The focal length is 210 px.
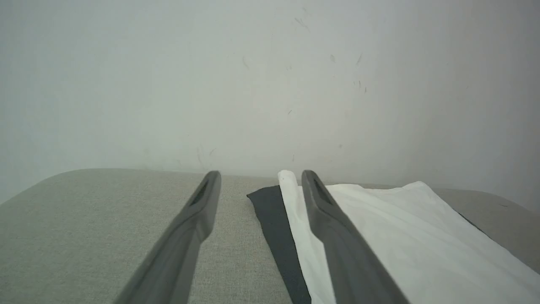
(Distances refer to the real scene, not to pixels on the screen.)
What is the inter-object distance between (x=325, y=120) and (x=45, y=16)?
2.207 feet

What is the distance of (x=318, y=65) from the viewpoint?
0.47 metres

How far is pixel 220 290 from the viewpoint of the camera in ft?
0.67

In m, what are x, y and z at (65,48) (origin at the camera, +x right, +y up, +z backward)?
(-0.457, 0.219, -0.438)

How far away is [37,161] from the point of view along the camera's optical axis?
0.56m

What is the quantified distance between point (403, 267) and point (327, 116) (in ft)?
1.17

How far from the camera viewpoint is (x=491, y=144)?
58.1 centimetres

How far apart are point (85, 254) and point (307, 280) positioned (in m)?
0.25

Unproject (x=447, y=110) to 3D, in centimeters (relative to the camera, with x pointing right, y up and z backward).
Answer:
(46.9, 9.5, -52.9)

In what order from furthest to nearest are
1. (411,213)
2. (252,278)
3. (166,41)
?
(166,41)
(411,213)
(252,278)

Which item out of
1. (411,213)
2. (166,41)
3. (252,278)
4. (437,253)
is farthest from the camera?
(166,41)

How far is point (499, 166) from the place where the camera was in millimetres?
618

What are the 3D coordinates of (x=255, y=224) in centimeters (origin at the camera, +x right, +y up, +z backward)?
(-2.0, -11.3, -29.7)

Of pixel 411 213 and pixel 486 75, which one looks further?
pixel 486 75

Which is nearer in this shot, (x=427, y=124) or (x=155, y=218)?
(x=155, y=218)

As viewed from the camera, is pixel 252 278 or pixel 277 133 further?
pixel 277 133

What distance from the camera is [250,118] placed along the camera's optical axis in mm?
519

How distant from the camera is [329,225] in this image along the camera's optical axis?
74mm

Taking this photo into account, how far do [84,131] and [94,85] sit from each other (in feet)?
0.45

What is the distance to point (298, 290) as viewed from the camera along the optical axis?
209 mm

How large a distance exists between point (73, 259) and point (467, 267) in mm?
478

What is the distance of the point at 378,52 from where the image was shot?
1.529 feet

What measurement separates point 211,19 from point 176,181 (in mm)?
341
